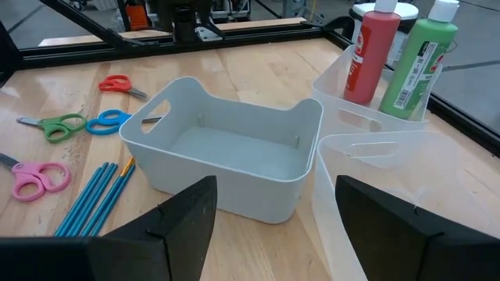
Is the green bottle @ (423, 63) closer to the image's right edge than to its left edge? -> yes
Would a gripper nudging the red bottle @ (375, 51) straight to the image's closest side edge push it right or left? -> right
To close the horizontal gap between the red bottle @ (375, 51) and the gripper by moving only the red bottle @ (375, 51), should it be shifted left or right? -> left
